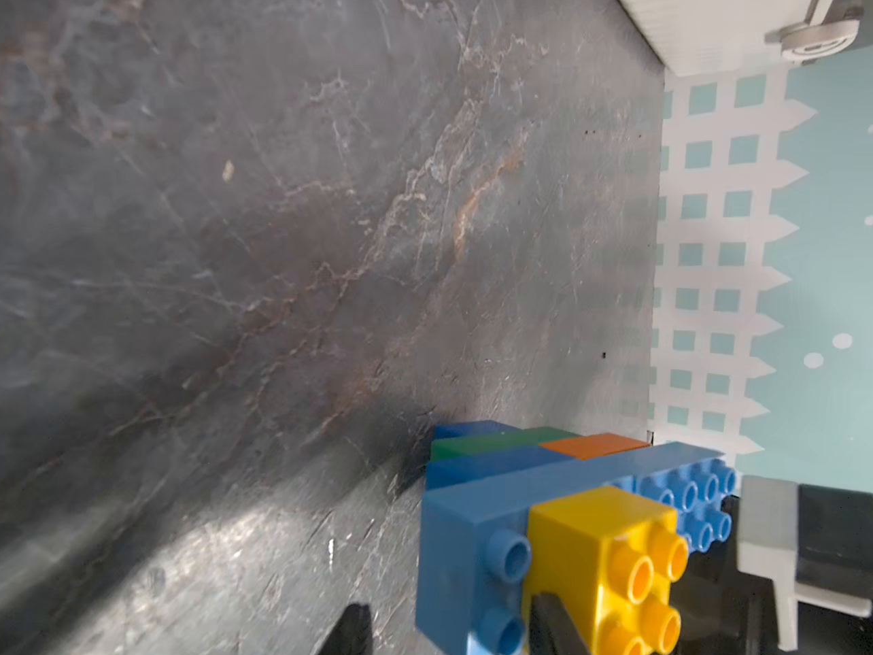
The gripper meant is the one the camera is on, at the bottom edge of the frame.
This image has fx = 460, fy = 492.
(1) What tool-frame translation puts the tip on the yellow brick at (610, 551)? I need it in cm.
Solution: Looks like 3.3 centimetres to the right, 1.7 centimetres up and 0.4 centimetres forward.
